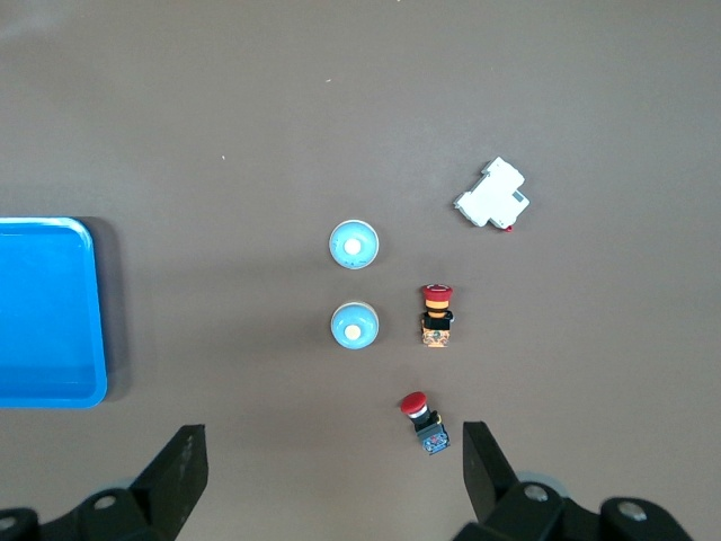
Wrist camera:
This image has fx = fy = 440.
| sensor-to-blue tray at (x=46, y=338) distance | 616 mm |
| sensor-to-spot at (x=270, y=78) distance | 550 mm |
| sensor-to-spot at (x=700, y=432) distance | 589 mm |
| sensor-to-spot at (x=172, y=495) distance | 123 mm |
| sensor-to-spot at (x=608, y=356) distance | 581 mm |
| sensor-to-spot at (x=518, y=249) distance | 566 mm |
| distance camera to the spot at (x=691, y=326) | 568 mm |
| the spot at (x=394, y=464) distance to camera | 620 mm |
